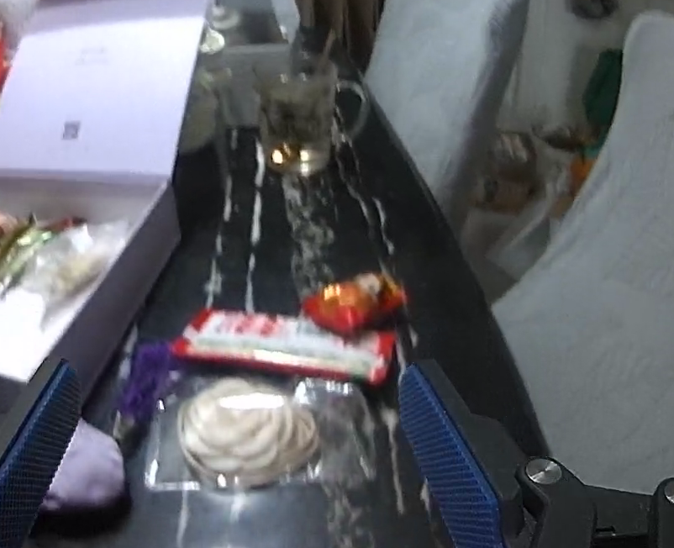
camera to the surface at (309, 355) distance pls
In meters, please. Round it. 0.33 m.
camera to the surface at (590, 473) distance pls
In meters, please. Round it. 0.46 m.
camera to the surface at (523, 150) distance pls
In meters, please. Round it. 1.73 m.
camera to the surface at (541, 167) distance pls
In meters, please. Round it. 1.73 m.
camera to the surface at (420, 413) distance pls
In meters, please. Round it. 0.11 m.
